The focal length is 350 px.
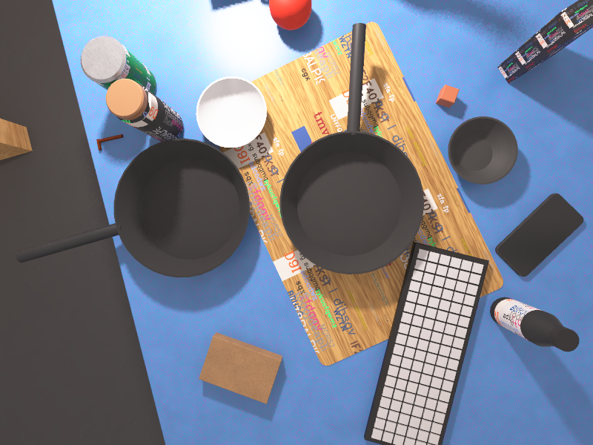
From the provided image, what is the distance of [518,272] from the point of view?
601mm

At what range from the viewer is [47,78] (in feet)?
4.28

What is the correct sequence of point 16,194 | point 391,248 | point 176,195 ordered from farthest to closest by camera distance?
point 16,194 → point 176,195 → point 391,248

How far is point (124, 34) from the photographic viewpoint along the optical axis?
0.65 metres

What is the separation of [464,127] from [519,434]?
1.781 feet

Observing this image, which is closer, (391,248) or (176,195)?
(391,248)

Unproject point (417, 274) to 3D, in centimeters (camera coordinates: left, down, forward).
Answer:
(-21.0, 9.0, 60.1)

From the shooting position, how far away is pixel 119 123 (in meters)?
0.65

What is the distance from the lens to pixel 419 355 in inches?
23.63

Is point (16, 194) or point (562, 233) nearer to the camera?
point (562, 233)

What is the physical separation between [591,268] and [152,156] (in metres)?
0.79

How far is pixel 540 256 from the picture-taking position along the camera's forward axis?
59.9 centimetres

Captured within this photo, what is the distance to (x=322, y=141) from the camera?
1.928ft

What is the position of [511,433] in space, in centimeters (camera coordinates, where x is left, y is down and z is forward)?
(-37.6, 36.9, 60.8)

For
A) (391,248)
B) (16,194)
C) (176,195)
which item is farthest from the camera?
(16,194)

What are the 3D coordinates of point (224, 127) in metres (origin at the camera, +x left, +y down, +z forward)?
(0.131, -0.174, 0.635)

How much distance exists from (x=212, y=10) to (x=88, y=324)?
117.9 cm

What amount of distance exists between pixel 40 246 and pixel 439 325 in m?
0.70

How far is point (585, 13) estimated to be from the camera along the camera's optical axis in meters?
0.45

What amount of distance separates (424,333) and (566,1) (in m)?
0.63

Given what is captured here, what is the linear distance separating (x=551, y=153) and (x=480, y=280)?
0.26 m

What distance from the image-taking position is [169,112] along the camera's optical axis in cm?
58.0
